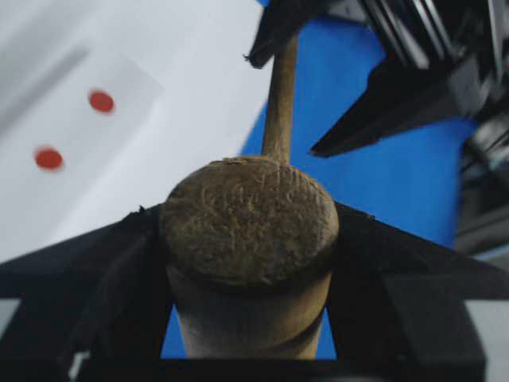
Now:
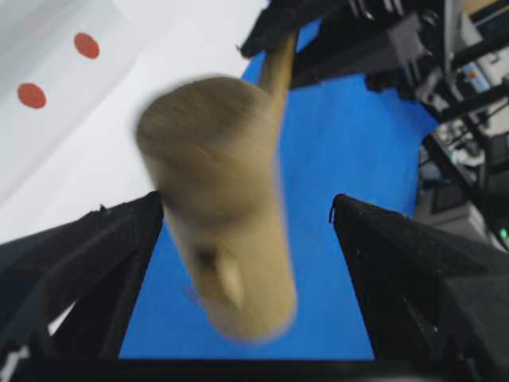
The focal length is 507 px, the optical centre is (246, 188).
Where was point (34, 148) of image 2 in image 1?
[54, 213]
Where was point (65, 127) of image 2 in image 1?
[85, 187]
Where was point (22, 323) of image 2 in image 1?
on the gripper
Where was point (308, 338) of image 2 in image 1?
hidden
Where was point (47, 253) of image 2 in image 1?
on the gripper
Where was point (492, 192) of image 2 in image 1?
out of view
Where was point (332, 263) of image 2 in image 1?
hidden
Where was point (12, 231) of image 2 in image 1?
hidden
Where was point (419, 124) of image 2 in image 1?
[454, 133]
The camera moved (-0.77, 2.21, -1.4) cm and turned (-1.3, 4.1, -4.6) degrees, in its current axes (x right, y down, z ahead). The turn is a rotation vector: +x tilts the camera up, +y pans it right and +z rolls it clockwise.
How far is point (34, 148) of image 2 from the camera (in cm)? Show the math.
Same point in image 1: (54, 213)
Lens distortion: small
Without the rotation = (54, 213) rotated by (1.3, -4.1, 4.6) degrees = (10, 185)
Shift in y = 185 - 148 = 37 px
Pixels from centre = 185 - 188 = -3 px
Depth = (focal length * move down - pixels from centre * move ahead) / shift = (507 * 2.21 - (-3) * (-1.4)) / 37 = (1120.47 - 4.2) / 37 = 1116.27 / 37 = 30.2 cm
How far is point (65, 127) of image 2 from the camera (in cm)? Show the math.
Same point in image 1: (85, 187)
Lens distortion: small
Without the rotation = (85, 187) rotated by (1.3, -4.1, 4.6) degrees = (45, 161)
Shift in y = 161 - 127 = 34 px
Pixels from centre = 161 - 188 = -27 px
Depth = (focal length * move down - pixels from centre * move ahead) / shift = (507 * 2.21 - (-27) * (-1.4)) / 34 = (1120.47 - 37.8) / 34 = 1082.67 / 34 = 31.8 cm
